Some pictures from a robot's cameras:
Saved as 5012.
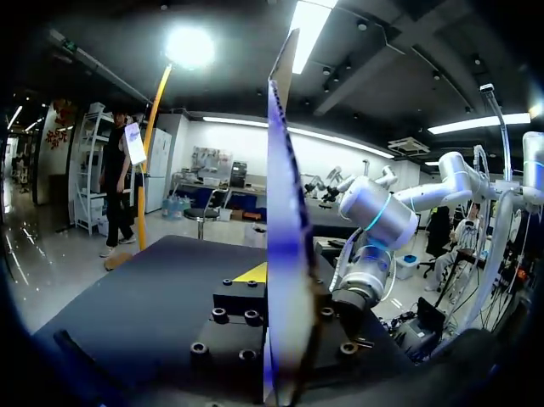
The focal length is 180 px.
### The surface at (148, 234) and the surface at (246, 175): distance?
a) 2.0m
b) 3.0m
b)

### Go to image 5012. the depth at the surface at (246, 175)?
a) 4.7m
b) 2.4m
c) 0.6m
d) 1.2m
a)

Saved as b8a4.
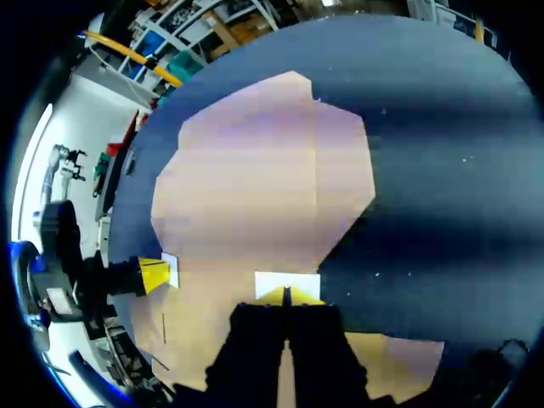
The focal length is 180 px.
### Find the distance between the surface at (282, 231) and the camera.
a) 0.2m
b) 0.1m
b)

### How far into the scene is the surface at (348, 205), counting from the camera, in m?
0.1m.

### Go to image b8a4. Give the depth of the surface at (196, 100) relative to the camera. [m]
0.2m.

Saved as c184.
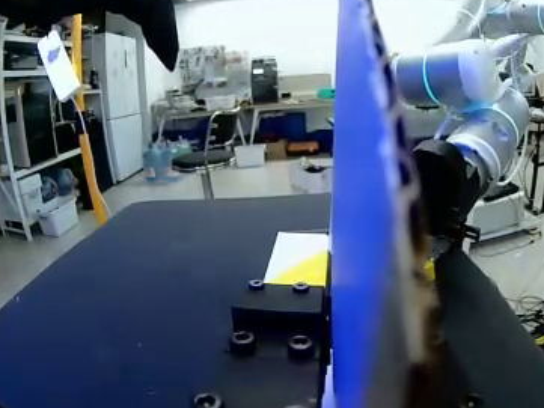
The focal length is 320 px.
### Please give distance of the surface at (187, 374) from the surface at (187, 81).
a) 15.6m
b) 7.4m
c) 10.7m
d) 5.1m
d)

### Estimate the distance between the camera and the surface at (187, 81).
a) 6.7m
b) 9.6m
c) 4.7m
c)

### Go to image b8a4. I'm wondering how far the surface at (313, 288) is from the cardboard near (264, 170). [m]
0.1m.

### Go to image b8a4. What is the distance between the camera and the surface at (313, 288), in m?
0.1m.

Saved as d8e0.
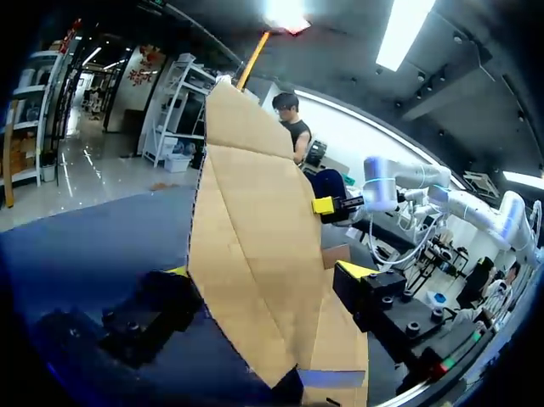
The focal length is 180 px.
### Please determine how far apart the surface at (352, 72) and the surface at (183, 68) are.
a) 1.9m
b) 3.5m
b)

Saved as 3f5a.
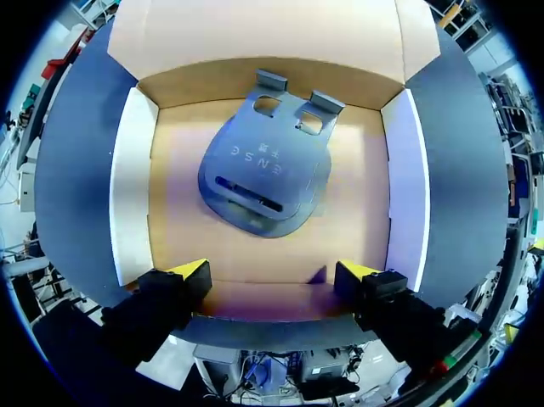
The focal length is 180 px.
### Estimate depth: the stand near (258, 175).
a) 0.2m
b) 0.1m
b)

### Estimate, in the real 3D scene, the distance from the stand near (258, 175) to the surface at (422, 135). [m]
0.1m.

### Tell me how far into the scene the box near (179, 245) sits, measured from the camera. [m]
0.1m.

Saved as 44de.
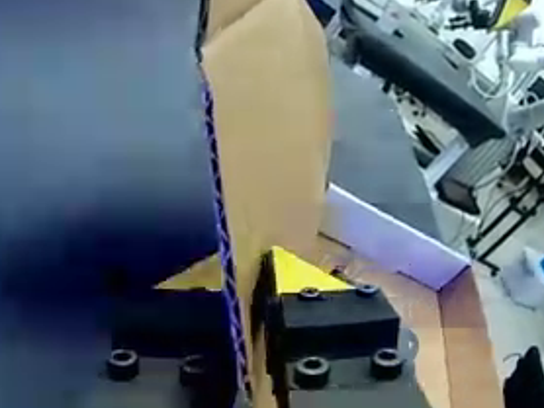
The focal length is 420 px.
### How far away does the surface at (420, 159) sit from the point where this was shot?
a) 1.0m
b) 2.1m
b)

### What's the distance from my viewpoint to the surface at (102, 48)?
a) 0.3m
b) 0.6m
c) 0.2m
a)

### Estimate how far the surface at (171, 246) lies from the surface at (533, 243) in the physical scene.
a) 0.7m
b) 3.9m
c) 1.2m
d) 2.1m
b)

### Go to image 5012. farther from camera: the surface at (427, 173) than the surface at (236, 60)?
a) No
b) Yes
b)

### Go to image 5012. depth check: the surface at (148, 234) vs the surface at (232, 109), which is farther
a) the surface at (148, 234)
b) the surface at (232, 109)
b)

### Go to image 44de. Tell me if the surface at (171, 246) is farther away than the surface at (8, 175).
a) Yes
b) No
a)

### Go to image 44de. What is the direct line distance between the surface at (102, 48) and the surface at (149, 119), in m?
0.1m.

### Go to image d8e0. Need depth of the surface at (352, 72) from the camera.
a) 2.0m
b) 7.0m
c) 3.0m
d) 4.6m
c)

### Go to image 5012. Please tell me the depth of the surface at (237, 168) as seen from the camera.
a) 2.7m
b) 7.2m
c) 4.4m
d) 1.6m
c)

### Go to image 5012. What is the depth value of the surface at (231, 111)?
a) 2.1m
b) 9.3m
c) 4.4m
c)

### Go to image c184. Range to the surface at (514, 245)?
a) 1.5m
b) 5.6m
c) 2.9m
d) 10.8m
a)

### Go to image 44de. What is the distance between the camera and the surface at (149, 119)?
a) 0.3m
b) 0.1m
a)

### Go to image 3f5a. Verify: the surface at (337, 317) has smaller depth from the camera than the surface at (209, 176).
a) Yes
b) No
a)

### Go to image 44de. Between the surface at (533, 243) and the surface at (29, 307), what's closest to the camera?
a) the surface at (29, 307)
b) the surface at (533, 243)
a)

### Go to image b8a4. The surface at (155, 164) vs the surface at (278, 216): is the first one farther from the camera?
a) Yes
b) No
a)

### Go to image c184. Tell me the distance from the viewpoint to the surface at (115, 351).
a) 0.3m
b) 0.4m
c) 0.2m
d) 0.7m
a)

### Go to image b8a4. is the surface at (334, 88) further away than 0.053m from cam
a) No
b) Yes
b)

